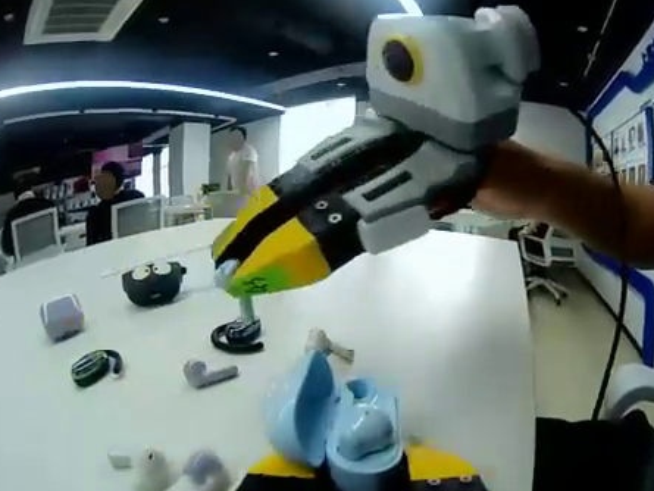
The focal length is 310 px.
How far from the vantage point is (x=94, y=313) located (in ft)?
0.87

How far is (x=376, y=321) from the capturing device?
0.806 feet

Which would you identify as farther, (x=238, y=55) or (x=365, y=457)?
(x=238, y=55)

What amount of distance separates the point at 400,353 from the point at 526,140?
480.1 centimetres

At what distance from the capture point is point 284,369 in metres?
0.18

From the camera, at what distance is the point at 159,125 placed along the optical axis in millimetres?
5476

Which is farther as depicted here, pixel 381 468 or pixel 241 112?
pixel 241 112

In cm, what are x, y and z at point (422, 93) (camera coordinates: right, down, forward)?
(4.2, -7.3, 12.9)

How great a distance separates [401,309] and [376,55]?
21.0cm

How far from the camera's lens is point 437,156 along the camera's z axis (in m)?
0.14

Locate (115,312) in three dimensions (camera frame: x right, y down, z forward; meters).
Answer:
(-0.227, 0.059, 0.269)

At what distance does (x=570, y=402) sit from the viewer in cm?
94.4

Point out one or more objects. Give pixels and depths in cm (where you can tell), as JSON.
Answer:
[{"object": "lilac case", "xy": [62, 315]}, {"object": "grey earbud", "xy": [207, 378], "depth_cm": 15.9}, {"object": "open light-blue earbud case", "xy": [337, 427], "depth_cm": 8.2}, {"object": "white table", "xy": [2, 427]}]

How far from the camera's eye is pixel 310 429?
8.0 centimetres

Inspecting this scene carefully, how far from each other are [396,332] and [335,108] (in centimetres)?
547.4

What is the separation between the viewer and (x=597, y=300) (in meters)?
2.18

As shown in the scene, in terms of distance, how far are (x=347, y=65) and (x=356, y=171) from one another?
4.63 metres

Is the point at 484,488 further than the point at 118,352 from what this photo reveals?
No
